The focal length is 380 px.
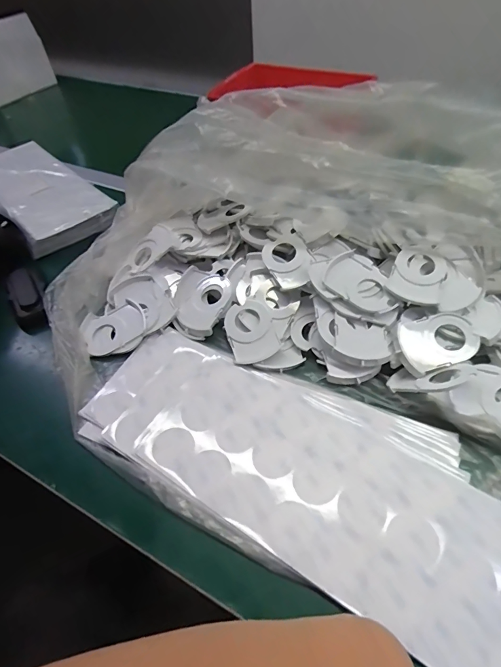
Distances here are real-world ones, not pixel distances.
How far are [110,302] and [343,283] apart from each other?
29.8cm

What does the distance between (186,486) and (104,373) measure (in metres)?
0.177

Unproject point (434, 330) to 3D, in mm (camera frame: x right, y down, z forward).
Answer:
(192, -3, 397)

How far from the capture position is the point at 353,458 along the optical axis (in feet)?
1.152

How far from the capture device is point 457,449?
35.3cm

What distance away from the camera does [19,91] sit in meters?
1.284

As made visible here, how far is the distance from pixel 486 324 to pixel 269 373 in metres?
0.229

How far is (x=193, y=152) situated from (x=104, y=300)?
0.729 ft

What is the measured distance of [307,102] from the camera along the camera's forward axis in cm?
44.6

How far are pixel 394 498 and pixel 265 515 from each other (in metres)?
0.112

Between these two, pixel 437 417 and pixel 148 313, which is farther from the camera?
pixel 148 313

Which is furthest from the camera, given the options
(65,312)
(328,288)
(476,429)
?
(65,312)

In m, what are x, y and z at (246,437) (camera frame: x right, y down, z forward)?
(-0.004, 0.101, 0.370)

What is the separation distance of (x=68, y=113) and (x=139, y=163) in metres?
0.843

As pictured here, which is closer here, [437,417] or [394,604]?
[394,604]

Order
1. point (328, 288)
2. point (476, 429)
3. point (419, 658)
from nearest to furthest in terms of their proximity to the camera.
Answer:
1. point (419, 658)
2. point (476, 429)
3. point (328, 288)

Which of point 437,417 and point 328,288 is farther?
point 328,288

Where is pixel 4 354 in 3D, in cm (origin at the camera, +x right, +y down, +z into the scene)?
(-31.2, 2.7, 48.2)

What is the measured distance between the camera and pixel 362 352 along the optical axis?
394 millimetres

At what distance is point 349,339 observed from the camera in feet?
1.327

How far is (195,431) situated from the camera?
1.232 feet

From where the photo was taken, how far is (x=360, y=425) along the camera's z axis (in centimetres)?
37.4

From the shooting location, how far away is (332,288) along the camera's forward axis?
1.365ft
